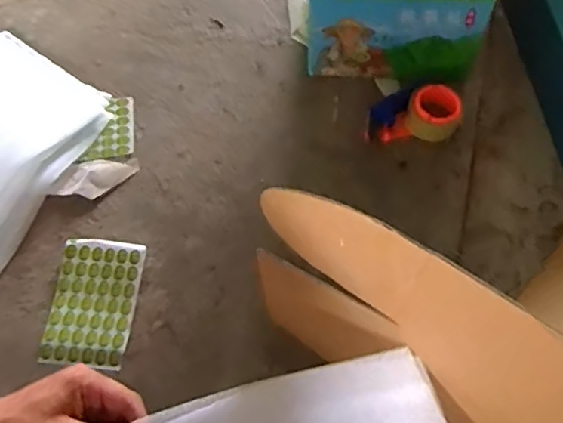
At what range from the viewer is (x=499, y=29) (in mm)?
1050

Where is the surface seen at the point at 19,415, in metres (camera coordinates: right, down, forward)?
(-0.204, 0.158, 0.458)

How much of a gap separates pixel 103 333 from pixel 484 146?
649 millimetres

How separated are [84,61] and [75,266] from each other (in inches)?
15.69

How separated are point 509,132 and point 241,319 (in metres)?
0.523

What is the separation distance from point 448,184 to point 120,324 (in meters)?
0.539

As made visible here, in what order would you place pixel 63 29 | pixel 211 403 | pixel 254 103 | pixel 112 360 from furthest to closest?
pixel 63 29 > pixel 254 103 > pixel 112 360 > pixel 211 403

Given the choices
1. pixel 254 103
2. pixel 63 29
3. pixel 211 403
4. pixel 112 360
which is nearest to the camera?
pixel 211 403

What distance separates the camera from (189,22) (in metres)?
1.088

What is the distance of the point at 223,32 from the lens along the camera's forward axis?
42.60 inches

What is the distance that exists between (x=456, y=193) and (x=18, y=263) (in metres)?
0.673

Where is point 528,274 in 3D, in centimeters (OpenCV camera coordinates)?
(35.4, 9.0, 84.2)

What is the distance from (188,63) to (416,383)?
2.560ft

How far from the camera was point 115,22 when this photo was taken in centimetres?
109.8

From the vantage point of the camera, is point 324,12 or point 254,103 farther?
point 254,103

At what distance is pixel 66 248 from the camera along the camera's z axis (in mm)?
877

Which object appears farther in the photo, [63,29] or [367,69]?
[63,29]

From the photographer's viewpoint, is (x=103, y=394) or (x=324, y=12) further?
(x=324, y=12)

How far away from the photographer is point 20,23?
3.582 ft

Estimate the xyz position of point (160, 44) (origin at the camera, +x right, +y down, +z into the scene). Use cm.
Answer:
(-22.0, -30.3, 106.8)

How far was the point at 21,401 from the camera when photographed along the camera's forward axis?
1.541 ft

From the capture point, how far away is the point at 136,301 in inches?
33.67

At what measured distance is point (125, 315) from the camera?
84.4 centimetres
